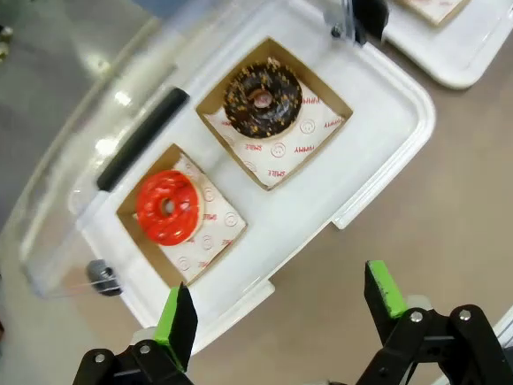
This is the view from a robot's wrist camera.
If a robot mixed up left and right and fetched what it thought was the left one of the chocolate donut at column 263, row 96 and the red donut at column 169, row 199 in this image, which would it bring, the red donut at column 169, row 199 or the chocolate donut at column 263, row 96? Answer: the chocolate donut
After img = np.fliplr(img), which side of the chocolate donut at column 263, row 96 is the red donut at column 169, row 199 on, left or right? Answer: right
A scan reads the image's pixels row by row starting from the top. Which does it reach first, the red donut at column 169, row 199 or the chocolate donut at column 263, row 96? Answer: the chocolate donut
